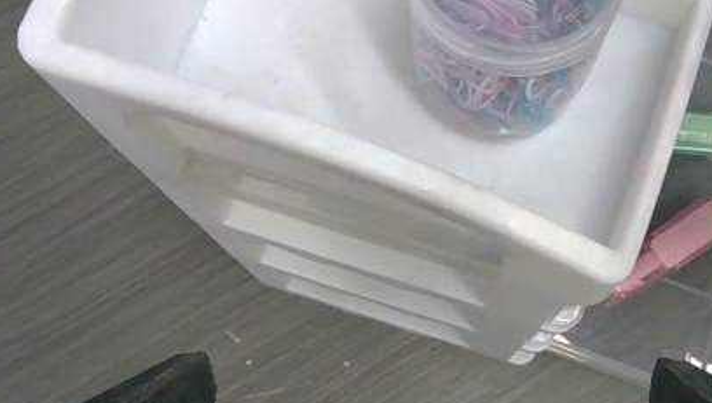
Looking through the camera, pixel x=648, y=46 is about 24.2 cm away.
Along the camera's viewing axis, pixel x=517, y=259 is 21.0 cm out.
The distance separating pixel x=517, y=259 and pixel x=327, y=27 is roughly 10.3 cm.
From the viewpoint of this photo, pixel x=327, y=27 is 25.8 cm away.
